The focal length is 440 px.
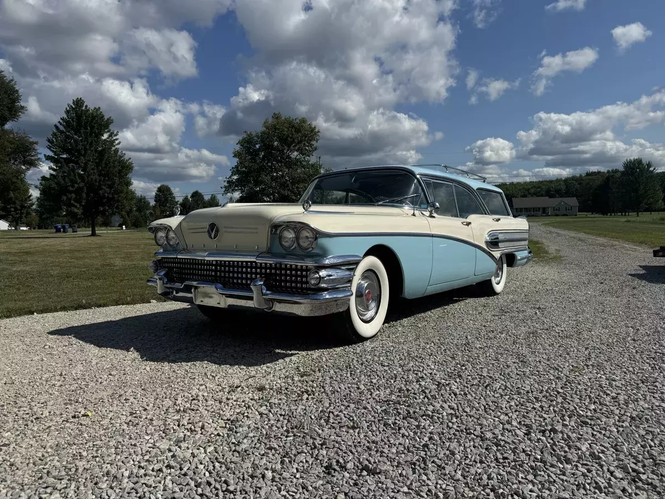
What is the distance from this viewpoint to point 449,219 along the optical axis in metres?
5.05

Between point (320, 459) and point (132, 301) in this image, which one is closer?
point (320, 459)

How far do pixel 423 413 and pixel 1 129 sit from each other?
34.0 meters

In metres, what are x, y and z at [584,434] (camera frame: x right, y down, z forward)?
(1.31, 0.96, 2.25)

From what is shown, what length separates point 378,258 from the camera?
4.18m

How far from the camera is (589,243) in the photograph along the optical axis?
16766 mm

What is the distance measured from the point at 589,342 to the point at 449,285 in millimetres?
1529

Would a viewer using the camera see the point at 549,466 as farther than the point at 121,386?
No

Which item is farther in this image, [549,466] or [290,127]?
[290,127]

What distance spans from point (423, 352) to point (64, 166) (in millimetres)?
34735

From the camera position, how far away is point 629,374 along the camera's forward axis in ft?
10.0

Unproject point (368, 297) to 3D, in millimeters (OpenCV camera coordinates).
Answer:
(326, 438, 3973)

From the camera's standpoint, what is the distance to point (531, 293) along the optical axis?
254 inches

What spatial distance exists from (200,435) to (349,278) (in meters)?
1.67

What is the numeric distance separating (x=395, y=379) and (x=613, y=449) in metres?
1.31

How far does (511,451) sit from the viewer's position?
211cm

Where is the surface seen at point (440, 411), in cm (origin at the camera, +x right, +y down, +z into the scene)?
(63, 94, 254)

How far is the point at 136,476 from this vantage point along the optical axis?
1964 mm

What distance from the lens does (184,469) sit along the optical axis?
6.59 ft

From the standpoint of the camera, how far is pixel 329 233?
11.2 feet

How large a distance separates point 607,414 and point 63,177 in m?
35.7

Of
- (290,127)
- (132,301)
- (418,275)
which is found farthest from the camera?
(290,127)

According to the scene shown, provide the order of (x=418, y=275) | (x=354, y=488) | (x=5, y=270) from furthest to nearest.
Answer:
(x=5, y=270)
(x=418, y=275)
(x=354, y=488)
